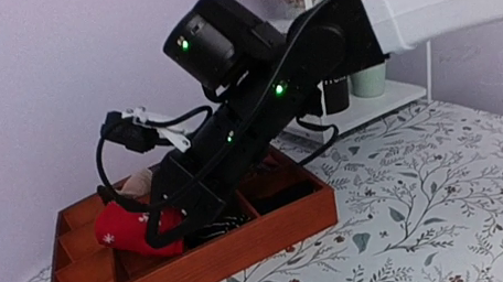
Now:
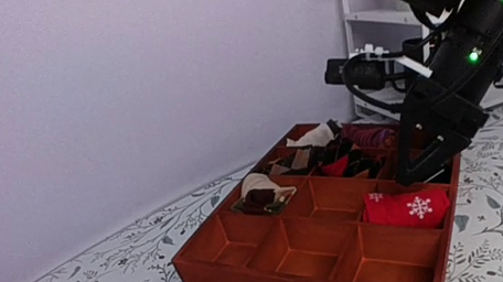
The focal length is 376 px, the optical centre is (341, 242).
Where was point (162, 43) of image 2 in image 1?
[44, 81]
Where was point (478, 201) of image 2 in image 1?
[380, 215]
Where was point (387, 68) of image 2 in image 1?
moved
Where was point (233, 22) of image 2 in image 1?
[116, 50]
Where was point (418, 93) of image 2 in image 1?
moved
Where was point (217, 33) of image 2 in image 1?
[100, 64]
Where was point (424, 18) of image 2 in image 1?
moved
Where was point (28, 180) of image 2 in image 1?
out of view
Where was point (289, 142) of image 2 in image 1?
hidden
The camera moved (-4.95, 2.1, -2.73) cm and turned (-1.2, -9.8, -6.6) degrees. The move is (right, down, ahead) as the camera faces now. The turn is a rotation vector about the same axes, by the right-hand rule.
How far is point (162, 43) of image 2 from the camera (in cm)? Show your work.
Same point in image 1: (44, 81)
Lens distortion: too large to triangulate
Estimated depth ≈ 46.3 cm
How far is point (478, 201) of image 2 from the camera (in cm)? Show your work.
Same point in image 1: (380, 215)
Lens distortion: too large to triangulate
Estimated depth ≈ 45.9 cm
